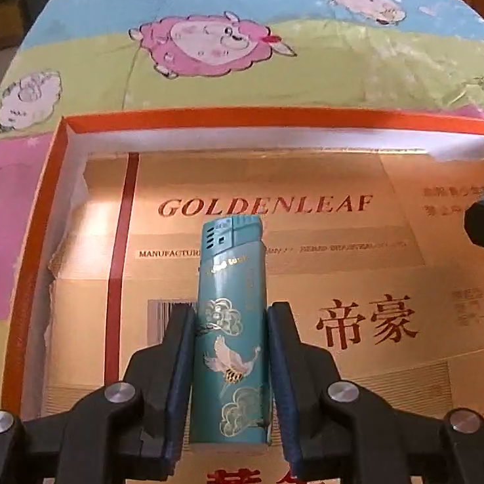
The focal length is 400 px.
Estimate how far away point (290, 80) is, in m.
0.28
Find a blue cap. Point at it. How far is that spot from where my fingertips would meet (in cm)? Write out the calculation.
Where the fingertips would meet: at (233, 316), depth ≈ 13.1 cm
Blue cap: at (223, 233), depth ≈ 13.8 cm
Ahead = object depth - fingertip depth = 13.8 - 13.1 = 0.7 cm
Right of the fingertips ≈ -0.3 cm
Down from the fingertips ≈ -2.7 cm
Total distance = √(ahead² + right² + down²) = √(0.7² + (-0.3)² + (-2.7)²) = 2.8 cm
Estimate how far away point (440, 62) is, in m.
0.32
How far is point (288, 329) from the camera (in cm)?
10.6
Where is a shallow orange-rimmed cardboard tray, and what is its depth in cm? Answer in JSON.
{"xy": [362, 198], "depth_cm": 21.6}
